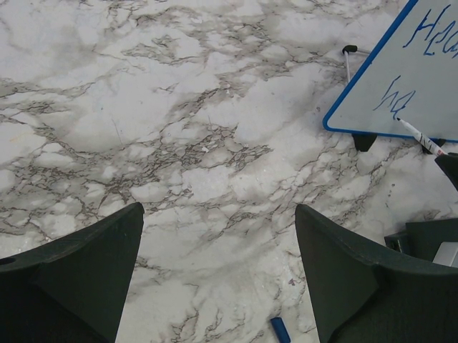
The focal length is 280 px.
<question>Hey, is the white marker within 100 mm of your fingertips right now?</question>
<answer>no</answer>
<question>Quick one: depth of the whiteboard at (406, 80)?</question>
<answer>328 mm</answer>
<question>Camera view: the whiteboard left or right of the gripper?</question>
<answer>right</answer>
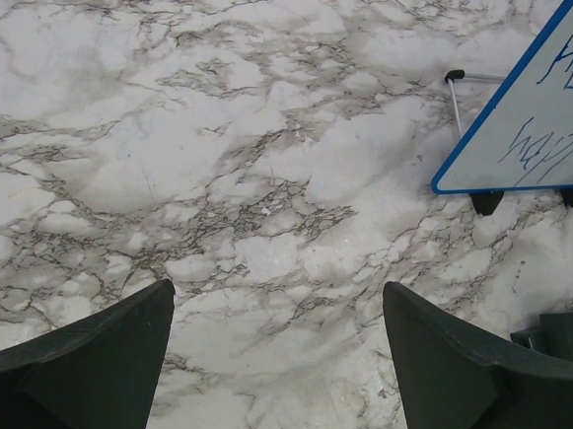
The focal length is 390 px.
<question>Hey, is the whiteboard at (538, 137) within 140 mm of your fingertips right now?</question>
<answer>no</answer>
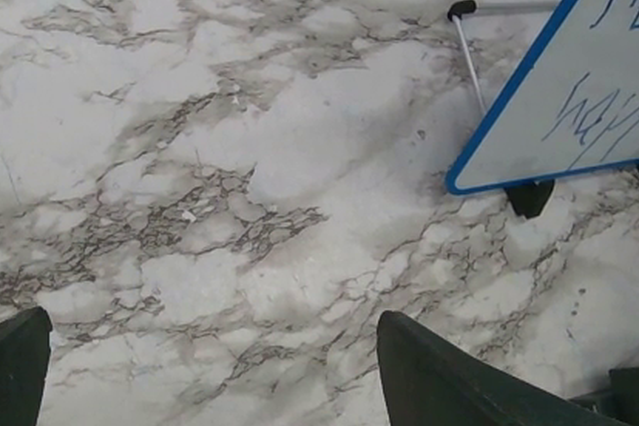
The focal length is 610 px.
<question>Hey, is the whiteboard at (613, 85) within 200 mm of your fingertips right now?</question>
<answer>no</answer>
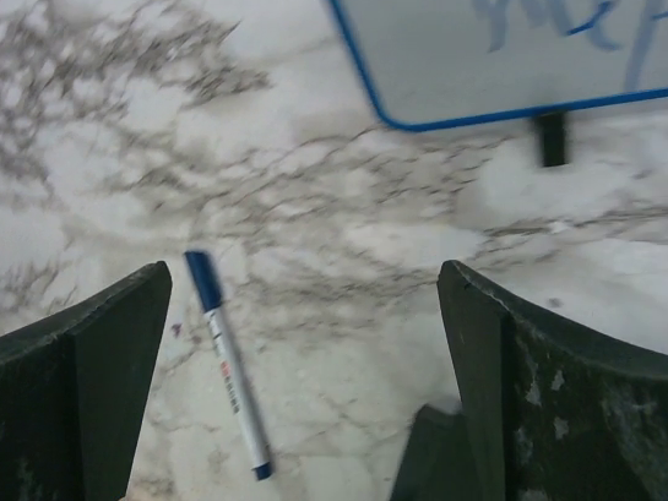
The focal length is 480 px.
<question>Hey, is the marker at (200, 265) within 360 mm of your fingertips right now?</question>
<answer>yes</answer>
